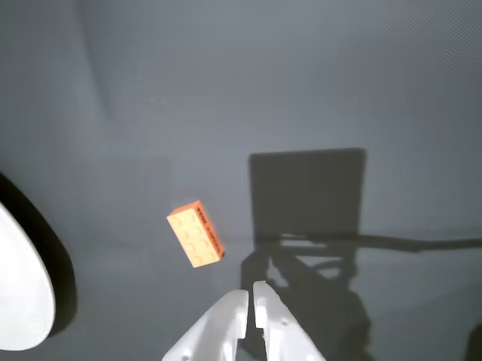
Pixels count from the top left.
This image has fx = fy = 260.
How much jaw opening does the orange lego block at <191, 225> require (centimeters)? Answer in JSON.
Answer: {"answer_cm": 2.1}
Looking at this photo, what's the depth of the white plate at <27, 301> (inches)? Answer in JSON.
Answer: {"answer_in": 8.1}
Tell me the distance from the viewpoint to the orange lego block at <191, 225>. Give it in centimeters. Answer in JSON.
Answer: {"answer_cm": 15.0}
